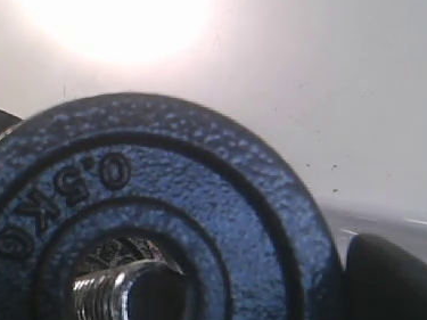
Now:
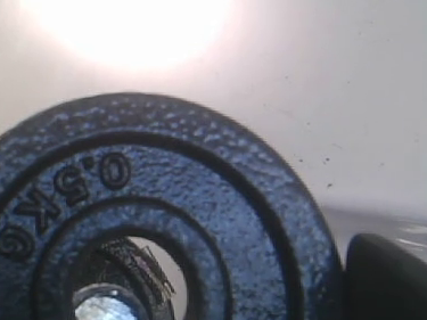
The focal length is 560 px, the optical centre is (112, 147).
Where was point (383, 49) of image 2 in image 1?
[397, 68]
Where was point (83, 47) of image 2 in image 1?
[88, 35]
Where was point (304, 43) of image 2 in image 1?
[320, 55]
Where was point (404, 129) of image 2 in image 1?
[413, 143]
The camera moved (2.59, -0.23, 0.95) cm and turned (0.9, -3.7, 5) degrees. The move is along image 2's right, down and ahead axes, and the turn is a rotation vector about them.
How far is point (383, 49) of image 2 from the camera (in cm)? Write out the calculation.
Same point in image 1: (397, 68)
Lens distortion: small
With the camera's turn undone = (397, 68) rotated by (-0.9, 3.7, -5) degrees = (435, 47)
Disparity in x = 435 − 383 = 52 px
Pixels from centre = 435 − 112 = 323 px
Depth = (focal length × move right − pixels from centre × move ahead) / disparity = (560 × 2.59 − 323 × 0.95) / 52 = (1450.4 − 306.85) / 52 = 1143.55 / 52 = 22.0 cm
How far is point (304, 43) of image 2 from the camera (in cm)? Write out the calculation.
Same point in image 1: (320, 55)
Lens distortion: small
With the camera's turn undone = (320, 55) rotated by (-0.9, 3.7, -5) degrees = (353, 42)
Disparity in x = 353 − 304 = 49 px
Pixels from centre = 353 − 112 = 241 px
Depth = (focal length × move right − pixels from centre × move ahead) / disparity = (560 × 2.59 − 241 × 0.95) / 49 = (1450.4 − 228.95) / 49 = 1221.45 / 49 = 24.9 cm
